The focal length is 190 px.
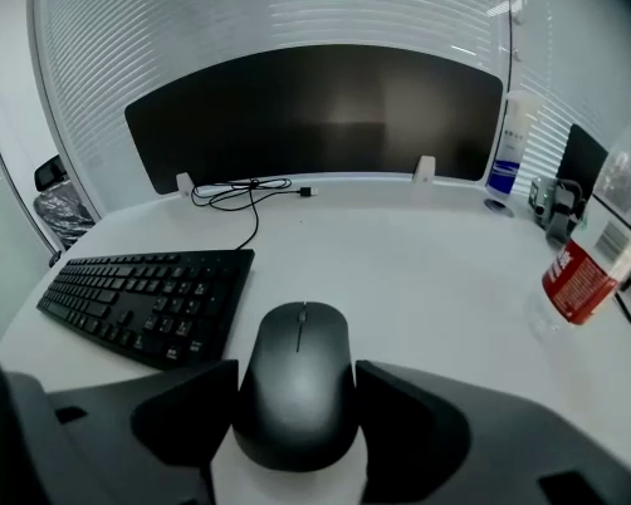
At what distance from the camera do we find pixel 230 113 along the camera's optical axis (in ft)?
0.99

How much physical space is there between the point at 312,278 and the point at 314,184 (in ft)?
0.83

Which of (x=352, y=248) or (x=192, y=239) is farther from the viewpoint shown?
(x=192, y=239)

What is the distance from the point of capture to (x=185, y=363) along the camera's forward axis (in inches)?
3.99

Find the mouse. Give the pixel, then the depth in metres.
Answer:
(297,349), 0.092 metres

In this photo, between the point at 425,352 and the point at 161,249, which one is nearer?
the point at 425,352

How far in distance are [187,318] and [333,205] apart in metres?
0.26

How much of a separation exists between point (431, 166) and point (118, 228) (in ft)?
2.40

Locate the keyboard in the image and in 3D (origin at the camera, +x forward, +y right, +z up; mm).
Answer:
[150,299], at (141, -160, -44)

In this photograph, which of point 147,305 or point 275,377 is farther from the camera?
point 147,305

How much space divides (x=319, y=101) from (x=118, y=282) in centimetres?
41.5

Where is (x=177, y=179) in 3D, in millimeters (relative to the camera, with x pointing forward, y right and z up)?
(372, -321, 183)

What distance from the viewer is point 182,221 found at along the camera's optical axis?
0.983 feet

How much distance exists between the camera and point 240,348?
12.9 centimetres

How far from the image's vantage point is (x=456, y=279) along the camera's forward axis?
17.8 cm

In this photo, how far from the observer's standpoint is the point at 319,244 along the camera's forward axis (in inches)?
8.93

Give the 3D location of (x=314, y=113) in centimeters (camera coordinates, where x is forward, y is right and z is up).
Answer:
(31.2, 0.4, 25.5)

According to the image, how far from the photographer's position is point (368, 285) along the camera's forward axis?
176mm

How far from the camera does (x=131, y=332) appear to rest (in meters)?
0.11
